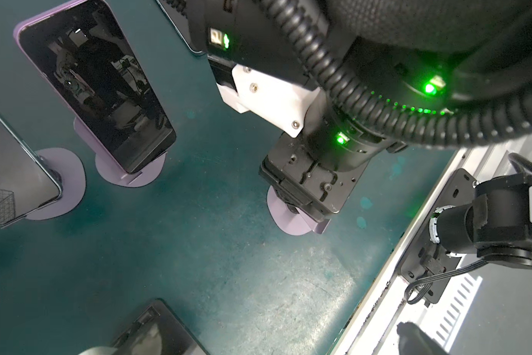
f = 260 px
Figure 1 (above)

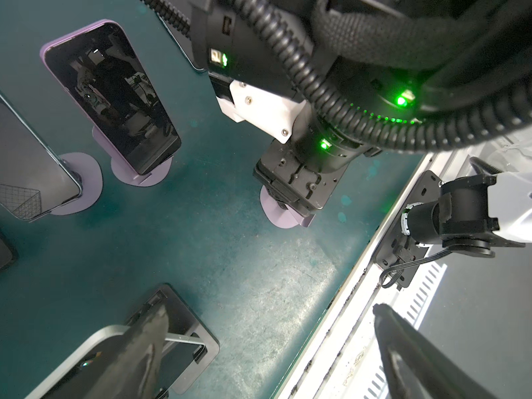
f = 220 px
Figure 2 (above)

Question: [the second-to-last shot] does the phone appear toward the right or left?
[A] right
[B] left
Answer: B

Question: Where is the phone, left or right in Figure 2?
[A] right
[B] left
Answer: B

